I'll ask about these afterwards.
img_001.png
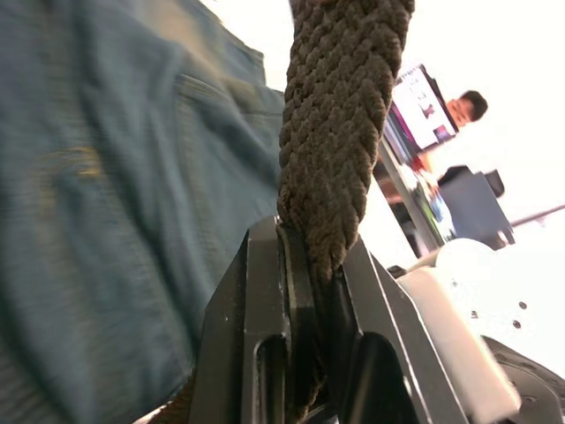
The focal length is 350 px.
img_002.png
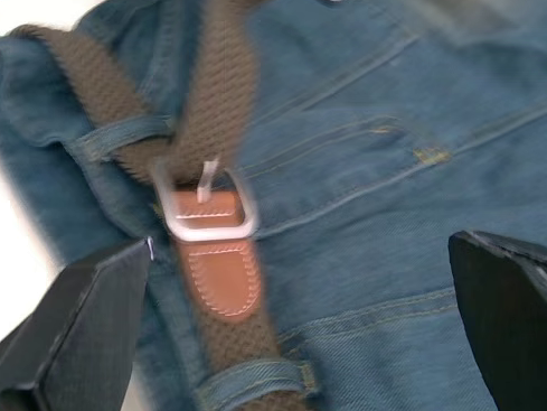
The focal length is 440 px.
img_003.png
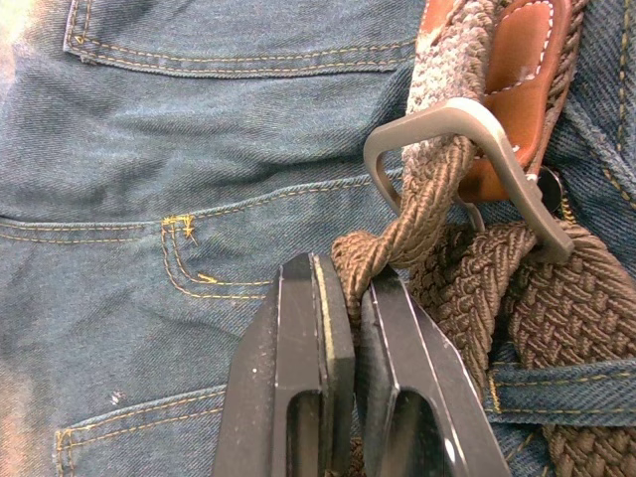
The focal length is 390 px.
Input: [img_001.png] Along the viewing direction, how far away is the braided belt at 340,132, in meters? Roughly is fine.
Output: about 0.07 meters
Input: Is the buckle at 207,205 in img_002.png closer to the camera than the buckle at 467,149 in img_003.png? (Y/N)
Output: N
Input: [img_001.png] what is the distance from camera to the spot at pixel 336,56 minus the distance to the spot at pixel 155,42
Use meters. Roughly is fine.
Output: about -0.19 meters
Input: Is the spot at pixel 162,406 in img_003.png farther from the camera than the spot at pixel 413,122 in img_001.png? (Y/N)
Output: N
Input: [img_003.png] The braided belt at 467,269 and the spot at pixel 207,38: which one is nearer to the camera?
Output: the braided belt at 467,269
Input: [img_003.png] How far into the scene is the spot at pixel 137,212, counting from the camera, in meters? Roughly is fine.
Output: about 0.18 meters
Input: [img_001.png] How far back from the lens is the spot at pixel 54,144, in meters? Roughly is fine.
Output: about 0.18 meters
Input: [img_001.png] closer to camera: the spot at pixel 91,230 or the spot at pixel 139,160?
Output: the spot at pixel 91,230
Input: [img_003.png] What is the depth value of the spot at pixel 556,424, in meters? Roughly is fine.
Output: about 0.09 meters
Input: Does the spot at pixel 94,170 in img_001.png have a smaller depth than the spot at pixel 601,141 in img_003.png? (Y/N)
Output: N
